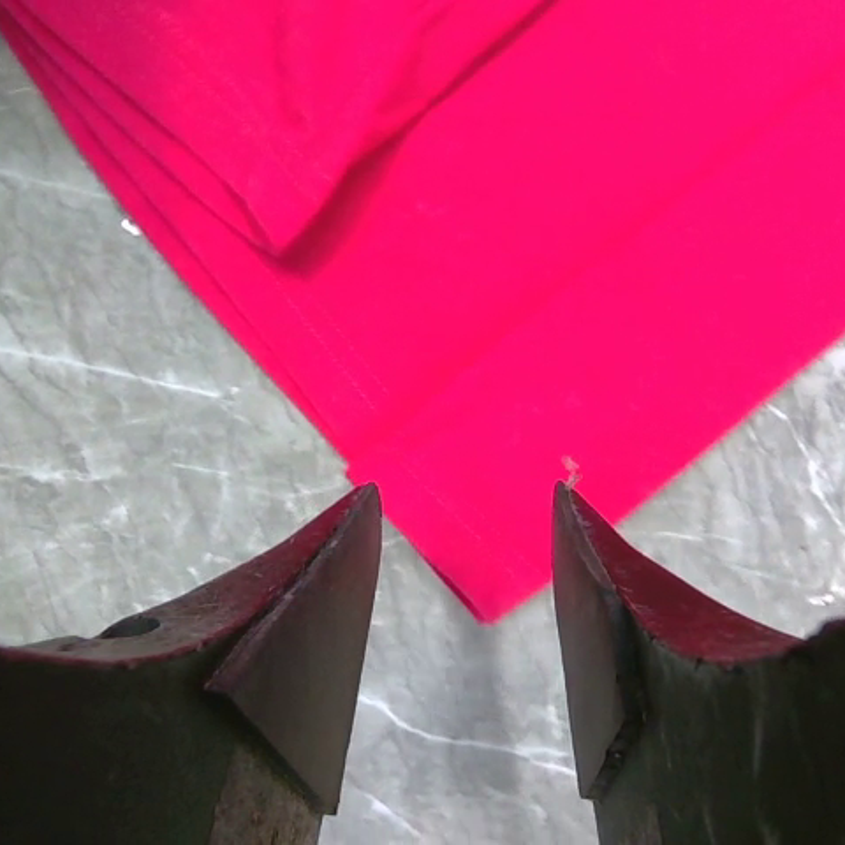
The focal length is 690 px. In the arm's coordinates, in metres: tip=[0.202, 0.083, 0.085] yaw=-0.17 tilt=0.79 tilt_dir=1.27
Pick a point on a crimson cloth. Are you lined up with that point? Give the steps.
Crimson cloth: at (527, 242)
Where the gripper would land, going straight down: (444, 457)
Error right in the image ≈ 0.028 m
Error up in the image ≈ 0.068 m
Image right, in the arm's axes = (cos(yaw), sin(yaw)) = (cos(-0.17), sin(-0.17)) = (0.986, -0.169)
Image up, in the arm's axes = (-sin(yaw), cos(yaw)) = (0.169, 0.986)
Move = error right × image right + error up × image up = 0.028 × (0.986, -0.169) + 0.068 × (0.169, 0.986) = (0.039, 0.062) m
Target = tip + move = (0.202, 0.083) + (0.039, 0.062) = (0.241, 0.145) m
Distance to move = √(0.039² + 0.062²) = 0.073 m
Lined up (within 0.02 m)? 0.073 ≥ 0.02, so no
